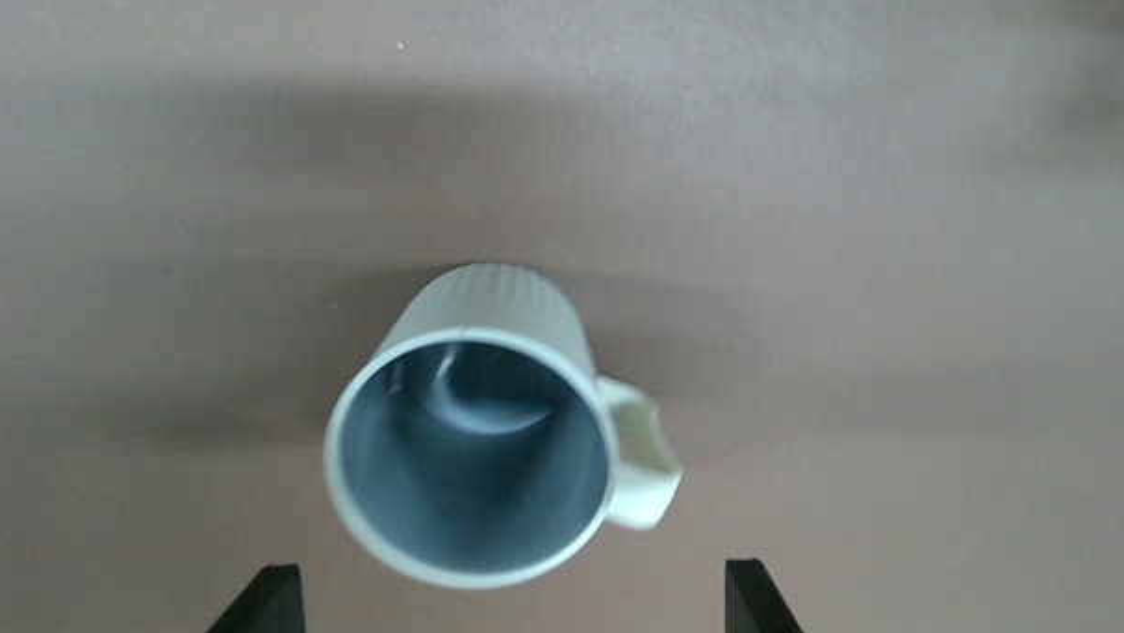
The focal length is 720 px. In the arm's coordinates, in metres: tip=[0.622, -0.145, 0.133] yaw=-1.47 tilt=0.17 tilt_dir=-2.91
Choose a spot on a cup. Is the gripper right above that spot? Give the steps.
Cup: pixel (483, 448)
Going straight down, the gripper lands at: (526, 377)
Gap right in the picture ≈ -0.018 m
Gap up in the picture ≈ -0.024 m
Picture right, in the arm's axes = (cos(yaw), sin(yaw)) = (cos(-1.47), sin(-1.47)) = (0.101, -0.995)
Picture up, in the arm's axes = (-sin(yaw), cos(yaw)) = (0.995, 0.101)
Move = gap right · picture right + gap up · picture up = -0.018 · (0.101, -0.995) + (-0.024) · (0.995, 0.101) = (-0.026, 0.015) m
Goal = tip + move = (0.622, -0.145) + (-0.026, 0.015) = (0.596, -0.130) m
Length of the move = √((-0.026)² + 0.015²) = 0.030 m
Lined up (within 0.02 m)? 0.030 ≥ 0.02, so no
